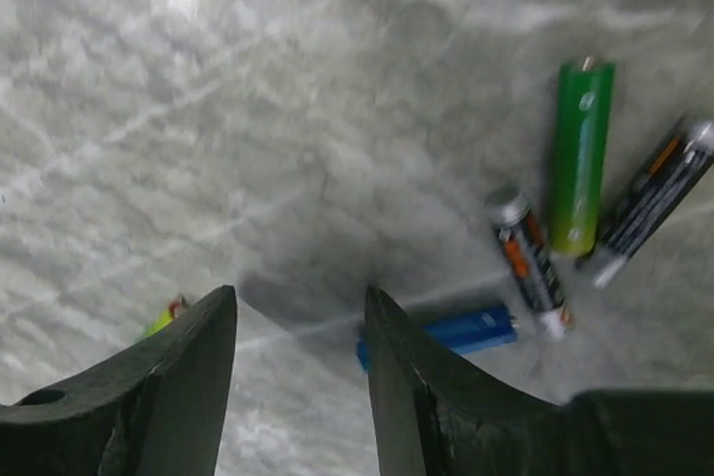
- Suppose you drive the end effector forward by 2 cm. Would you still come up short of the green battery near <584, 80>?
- No.
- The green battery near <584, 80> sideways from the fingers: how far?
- Best guess: 5.8 cm to the right.
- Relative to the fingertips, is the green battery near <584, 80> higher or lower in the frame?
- The green battery near <584, 80> is higher in the frame.
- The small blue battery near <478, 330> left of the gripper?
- No.
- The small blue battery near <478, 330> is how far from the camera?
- Roughly 14.4 cm.
